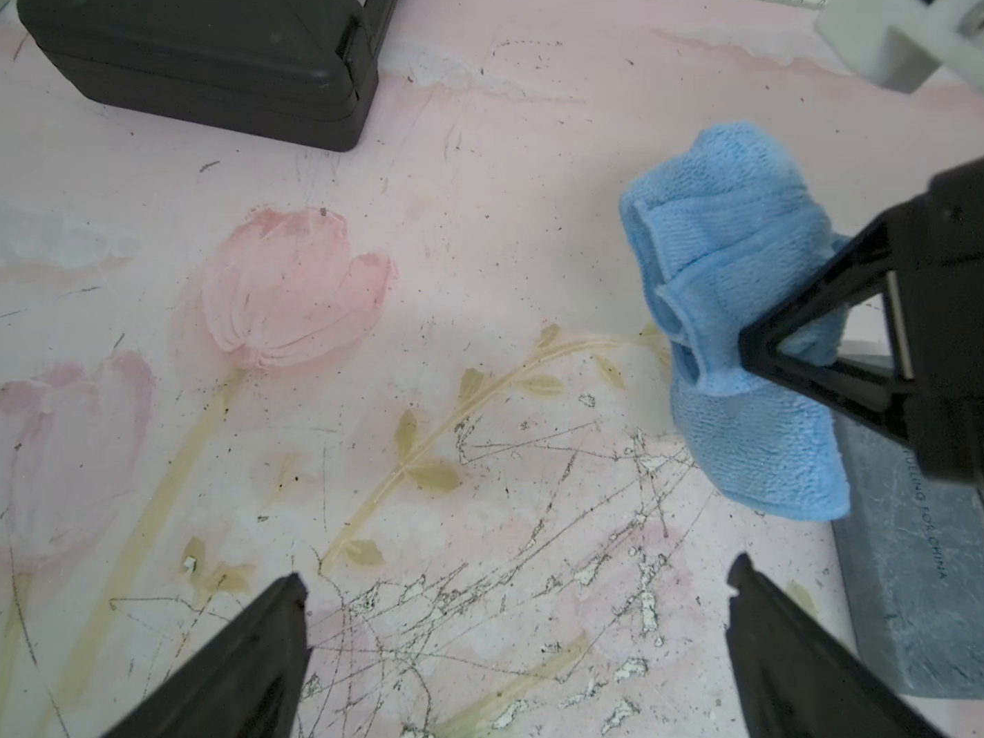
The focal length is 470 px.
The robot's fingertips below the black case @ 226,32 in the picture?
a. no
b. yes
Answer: b. yes
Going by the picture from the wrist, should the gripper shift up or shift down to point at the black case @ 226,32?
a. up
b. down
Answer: a. up
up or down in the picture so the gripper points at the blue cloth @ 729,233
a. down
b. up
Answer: b. up
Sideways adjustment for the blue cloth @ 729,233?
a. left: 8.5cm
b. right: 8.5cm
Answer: b. right: 8.5cm
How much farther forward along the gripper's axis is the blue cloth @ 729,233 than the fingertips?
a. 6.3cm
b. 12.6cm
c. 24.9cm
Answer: b. 12.6cm
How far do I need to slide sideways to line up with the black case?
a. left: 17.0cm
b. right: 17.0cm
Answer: a. left: 17.0cm
